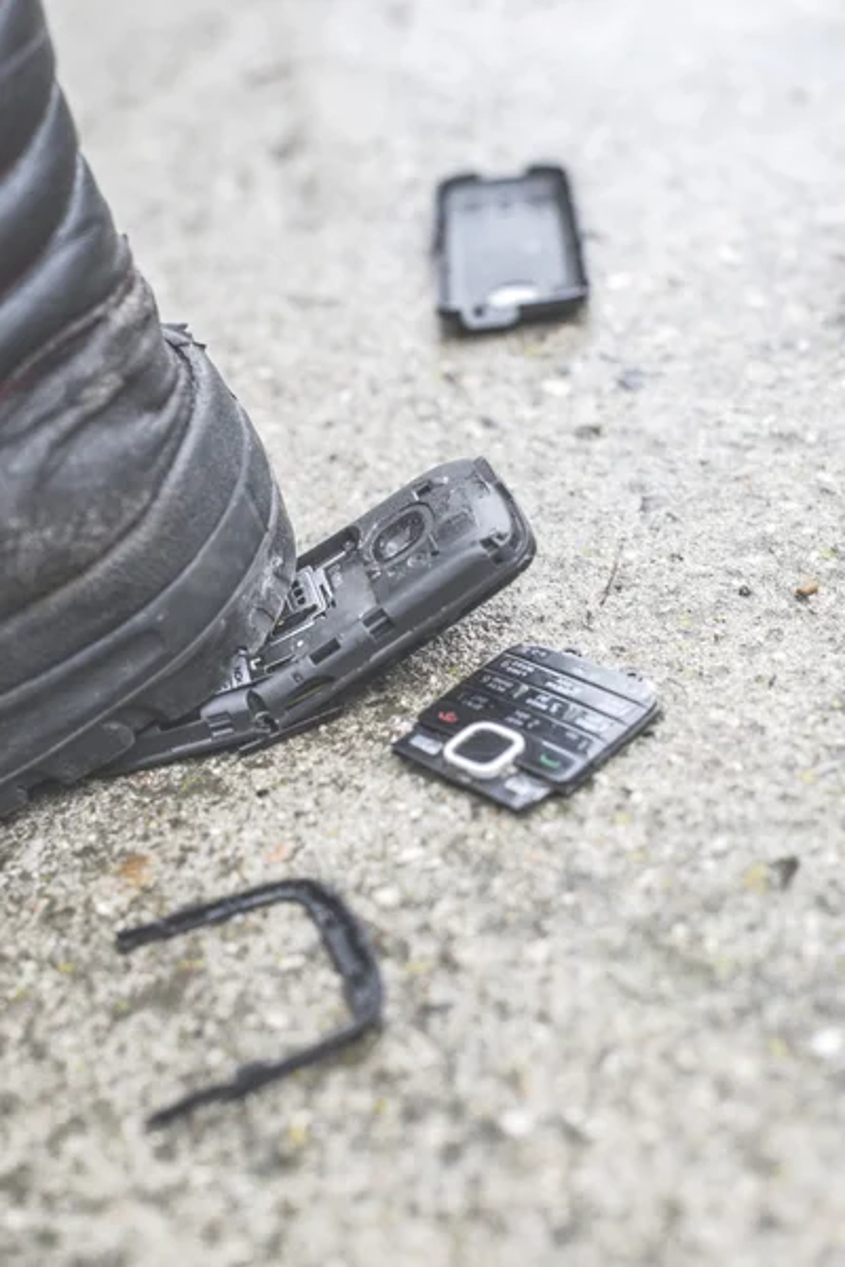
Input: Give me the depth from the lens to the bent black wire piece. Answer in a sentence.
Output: The range from the camera to the bent black wire piece is 35.6 cm.
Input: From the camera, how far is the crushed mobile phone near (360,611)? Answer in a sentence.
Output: The camera sees the crushed mobile phone near (360,611) at a depth of 40.4 cm.
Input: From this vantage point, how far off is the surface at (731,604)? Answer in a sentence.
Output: The range from the camera to the surface at (731,604) is 42.2 cm.
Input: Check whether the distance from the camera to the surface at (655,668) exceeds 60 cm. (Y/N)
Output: N
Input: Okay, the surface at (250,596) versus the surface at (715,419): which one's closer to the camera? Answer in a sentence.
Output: Between the surface at (250,596) and the surface at (715,419), the lens is nearest to the surface at (250,596).
